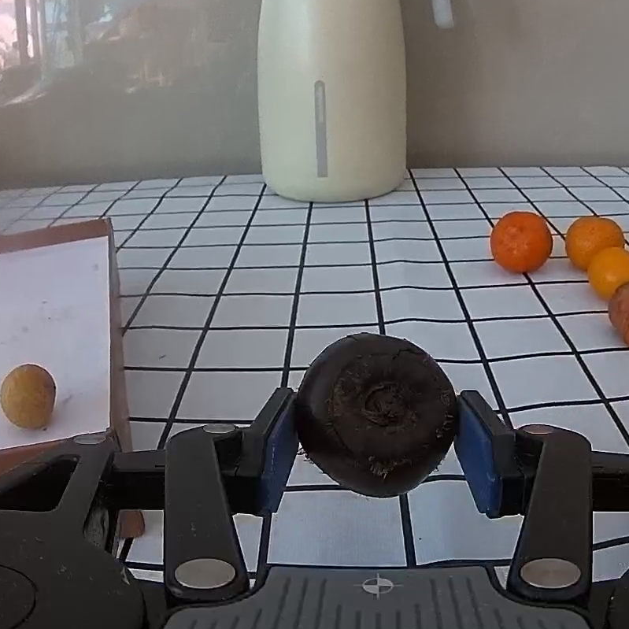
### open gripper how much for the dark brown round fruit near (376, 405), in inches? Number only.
1.5

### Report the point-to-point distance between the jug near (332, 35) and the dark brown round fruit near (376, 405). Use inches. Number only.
14.8

